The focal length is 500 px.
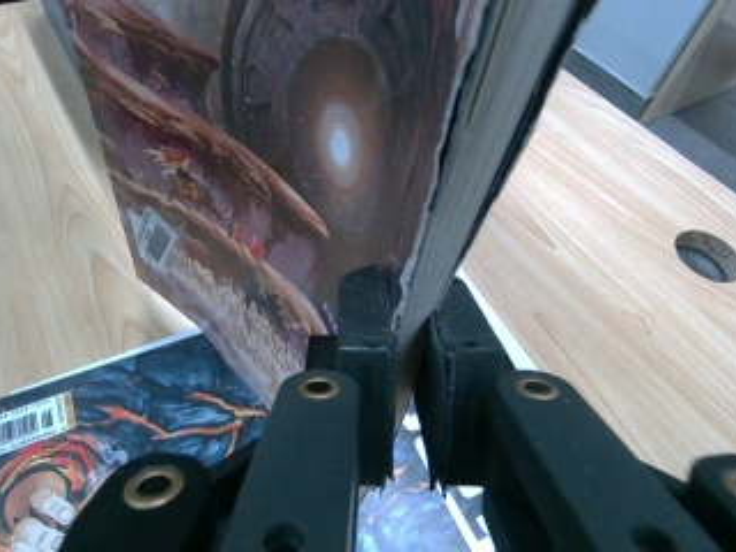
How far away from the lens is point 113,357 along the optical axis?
0.260 meters

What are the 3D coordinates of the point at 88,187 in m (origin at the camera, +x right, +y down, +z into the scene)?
(-0.198, -0.063, 0.346)

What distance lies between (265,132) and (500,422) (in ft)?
0.269

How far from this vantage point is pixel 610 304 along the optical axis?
13.32 inches

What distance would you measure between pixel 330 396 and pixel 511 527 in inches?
1.21

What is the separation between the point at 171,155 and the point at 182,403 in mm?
128

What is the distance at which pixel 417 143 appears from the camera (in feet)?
0.253

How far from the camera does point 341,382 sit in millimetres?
71

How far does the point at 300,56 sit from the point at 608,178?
1.278ft

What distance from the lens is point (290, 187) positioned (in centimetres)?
12.0

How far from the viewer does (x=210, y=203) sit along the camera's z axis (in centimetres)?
16.5

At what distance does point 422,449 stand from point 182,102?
0.184 meters

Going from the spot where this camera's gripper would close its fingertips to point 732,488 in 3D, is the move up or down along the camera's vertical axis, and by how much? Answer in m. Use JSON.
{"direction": "down", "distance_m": 0.017}

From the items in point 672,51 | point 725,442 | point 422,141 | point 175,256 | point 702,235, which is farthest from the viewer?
point 672,51

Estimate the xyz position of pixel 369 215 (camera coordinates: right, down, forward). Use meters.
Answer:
(0.000, -0.012, 0.096)

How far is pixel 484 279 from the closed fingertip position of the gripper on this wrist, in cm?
23.7

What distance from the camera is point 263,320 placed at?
0.178 meters

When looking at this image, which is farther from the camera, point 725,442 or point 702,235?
point 702,235

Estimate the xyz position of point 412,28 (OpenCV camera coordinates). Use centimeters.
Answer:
(0.6, -3.5, 7.1)

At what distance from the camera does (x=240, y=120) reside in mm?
122

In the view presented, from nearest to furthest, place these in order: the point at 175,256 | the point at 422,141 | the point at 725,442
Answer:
the point at 422,141 < the point at 175,256 < the point at 725,442

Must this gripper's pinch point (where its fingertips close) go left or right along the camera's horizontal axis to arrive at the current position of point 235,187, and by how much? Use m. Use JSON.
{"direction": "left", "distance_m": 0.045}

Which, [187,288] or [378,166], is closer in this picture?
[378,166]

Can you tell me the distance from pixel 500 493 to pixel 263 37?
9.0cm

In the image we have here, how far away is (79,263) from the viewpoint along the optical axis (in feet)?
1.012

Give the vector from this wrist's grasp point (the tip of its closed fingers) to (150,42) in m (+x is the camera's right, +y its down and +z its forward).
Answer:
(-0.065, -0.070, 0.021)
